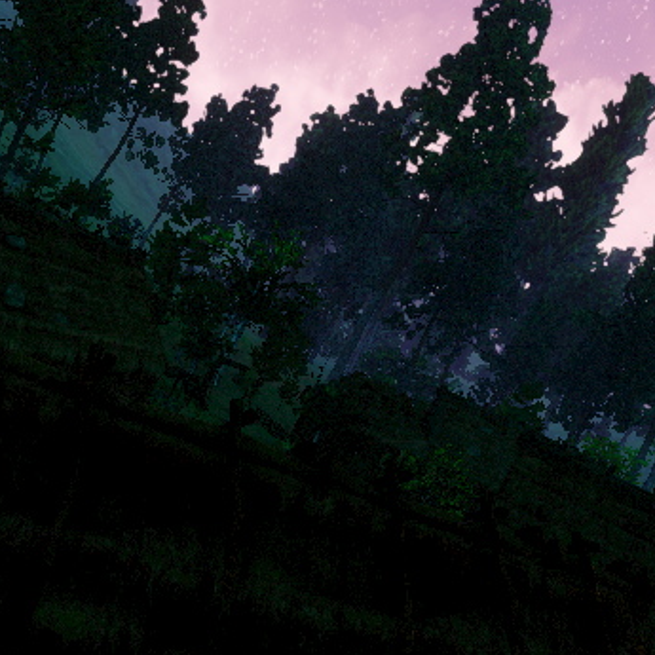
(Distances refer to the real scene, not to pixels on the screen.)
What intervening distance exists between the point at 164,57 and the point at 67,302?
52817mm

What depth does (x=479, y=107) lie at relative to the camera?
74436 mm

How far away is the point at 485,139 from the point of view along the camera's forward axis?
251ft

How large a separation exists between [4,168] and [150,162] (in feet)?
66.0

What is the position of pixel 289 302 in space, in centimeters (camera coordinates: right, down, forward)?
(-351, -213, 5090)

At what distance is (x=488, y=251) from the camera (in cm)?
7820

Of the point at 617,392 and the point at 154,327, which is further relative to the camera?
the point at 617,392

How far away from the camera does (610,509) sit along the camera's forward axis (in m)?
26.3

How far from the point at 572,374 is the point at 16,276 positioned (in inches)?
2851

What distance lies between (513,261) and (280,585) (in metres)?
82.6

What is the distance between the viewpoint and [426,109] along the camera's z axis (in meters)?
75.7

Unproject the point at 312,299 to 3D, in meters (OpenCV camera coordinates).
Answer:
(-1.64, -2.47, 51.51)

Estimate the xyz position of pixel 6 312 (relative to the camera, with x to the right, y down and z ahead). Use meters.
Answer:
(-11.10, -0.55, 19.51)

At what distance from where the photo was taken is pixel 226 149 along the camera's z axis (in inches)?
3079

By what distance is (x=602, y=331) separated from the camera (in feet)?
267

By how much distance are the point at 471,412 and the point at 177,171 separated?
47.3m

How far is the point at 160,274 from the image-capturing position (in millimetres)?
55921

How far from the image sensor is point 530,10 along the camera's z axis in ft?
254

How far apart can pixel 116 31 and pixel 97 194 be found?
17264mm
